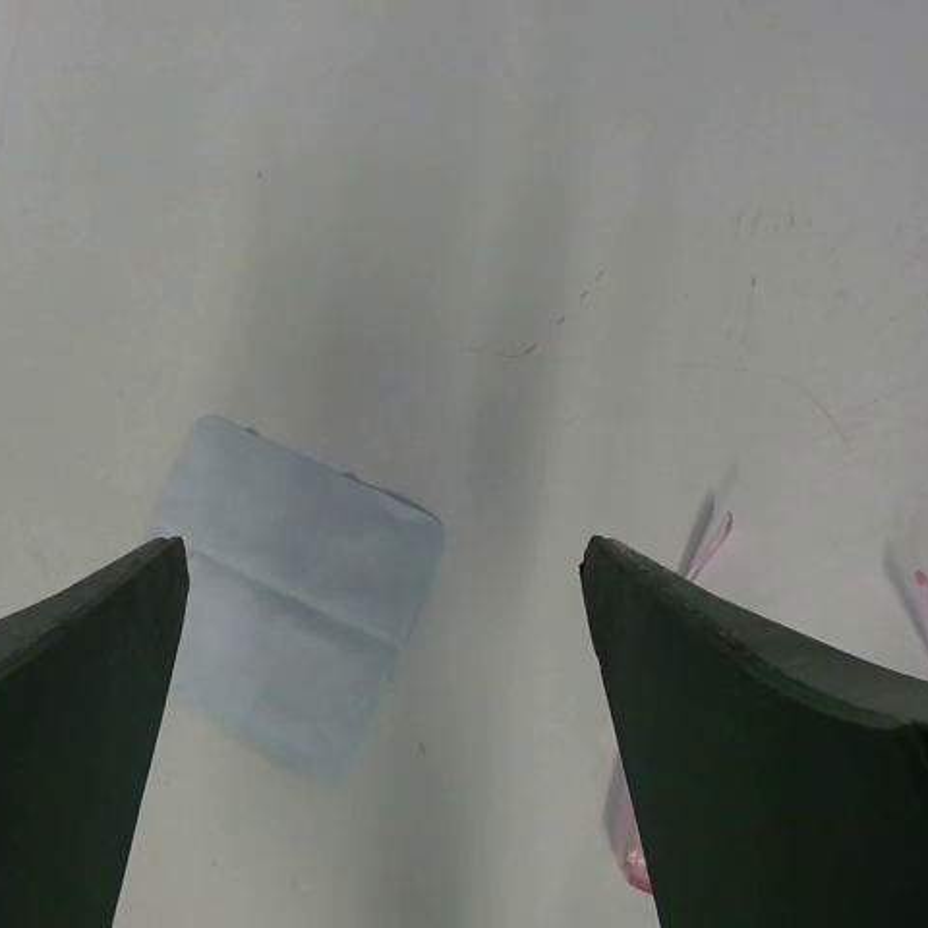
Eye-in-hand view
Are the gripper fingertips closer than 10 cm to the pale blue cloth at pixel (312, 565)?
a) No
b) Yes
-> a) No
